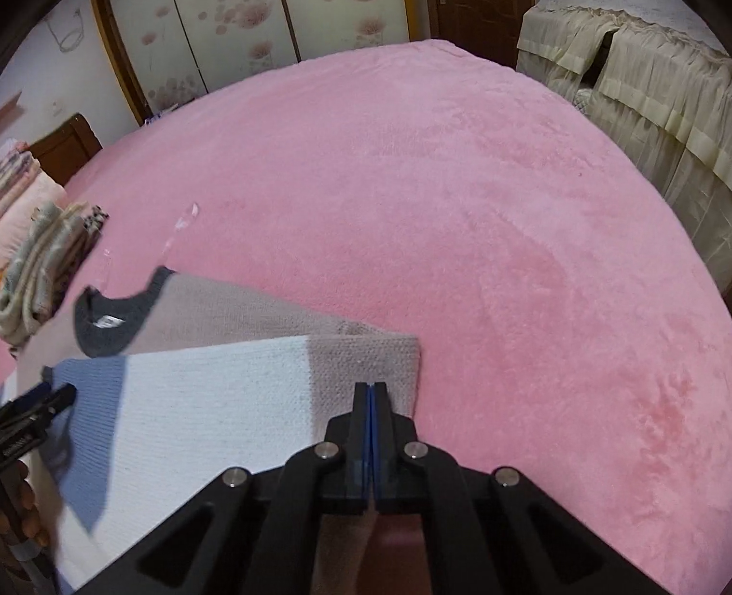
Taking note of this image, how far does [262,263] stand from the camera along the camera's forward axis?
18.4cm

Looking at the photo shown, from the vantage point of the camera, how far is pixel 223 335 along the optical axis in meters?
0.149

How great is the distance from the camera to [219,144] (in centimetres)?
38.0

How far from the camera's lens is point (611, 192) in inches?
6.87

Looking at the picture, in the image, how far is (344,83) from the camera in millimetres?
463

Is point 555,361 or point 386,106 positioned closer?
point 555,361

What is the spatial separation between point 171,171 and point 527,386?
20.97 inches

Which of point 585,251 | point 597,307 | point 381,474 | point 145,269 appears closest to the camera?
point 381,474

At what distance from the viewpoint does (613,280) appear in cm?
13.2

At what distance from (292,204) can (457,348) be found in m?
0.165

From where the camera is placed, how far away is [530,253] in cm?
15.2

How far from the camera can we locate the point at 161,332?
0.164 m

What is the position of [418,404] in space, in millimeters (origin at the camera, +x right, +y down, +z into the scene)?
(22, 45, 117)

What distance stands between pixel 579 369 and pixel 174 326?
9.20 inches

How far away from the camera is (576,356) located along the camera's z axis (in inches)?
4.51

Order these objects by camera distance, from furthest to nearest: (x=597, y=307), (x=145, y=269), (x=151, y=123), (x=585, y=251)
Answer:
(x=151, y=123), (x=145, y=269), (x=585, y=251), (x=597, y=307)

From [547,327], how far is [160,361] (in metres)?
0.221

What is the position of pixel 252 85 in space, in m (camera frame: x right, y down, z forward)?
(-0.401, -0.751, 0.783)

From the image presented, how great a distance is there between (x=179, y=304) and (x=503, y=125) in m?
0.334

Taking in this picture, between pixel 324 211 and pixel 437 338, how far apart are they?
12.4 centimetres

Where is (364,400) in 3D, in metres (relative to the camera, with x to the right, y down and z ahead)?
(-0.001, 0.037, 0.101)

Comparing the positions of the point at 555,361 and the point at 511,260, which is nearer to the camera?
the point at 555,361

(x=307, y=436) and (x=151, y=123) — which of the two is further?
(x=151, y=123)
